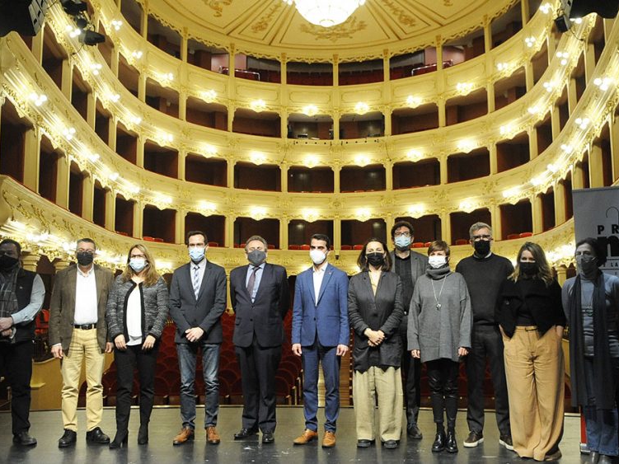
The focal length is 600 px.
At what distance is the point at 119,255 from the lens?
1800 centimetres

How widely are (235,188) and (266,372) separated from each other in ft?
63.1

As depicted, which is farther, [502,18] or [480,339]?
[502,18]

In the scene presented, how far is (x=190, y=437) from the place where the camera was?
500 centimetres

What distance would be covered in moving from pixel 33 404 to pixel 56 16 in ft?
27.4

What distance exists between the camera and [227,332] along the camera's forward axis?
13.9m

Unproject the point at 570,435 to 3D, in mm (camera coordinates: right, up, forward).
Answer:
(2263, -1763, 5201)

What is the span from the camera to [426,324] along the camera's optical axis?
4.74m

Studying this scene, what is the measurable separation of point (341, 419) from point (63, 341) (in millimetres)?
2717

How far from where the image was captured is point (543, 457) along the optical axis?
4306 millimetres

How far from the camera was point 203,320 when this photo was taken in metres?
5.05

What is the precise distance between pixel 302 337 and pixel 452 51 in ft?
71.1

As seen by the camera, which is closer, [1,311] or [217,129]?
[1,311]

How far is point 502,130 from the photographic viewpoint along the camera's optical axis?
2094 centimetres

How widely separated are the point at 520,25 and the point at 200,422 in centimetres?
2043

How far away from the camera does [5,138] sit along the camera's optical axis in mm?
11705

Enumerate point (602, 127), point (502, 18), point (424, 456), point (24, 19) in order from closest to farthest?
1. point (424, 456)
2. point (24, 19)
3. point (602, 127)
4. point (502, 18)

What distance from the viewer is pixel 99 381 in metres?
4.99

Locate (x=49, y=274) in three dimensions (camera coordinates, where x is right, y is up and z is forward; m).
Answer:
(-7.18, -1.16, 16.49)

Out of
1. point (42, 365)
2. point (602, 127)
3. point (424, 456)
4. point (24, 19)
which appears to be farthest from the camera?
point (602, 127)

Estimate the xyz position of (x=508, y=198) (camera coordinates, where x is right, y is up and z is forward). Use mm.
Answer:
(6790, 1151, 20427)

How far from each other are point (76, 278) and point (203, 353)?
49.2 inches
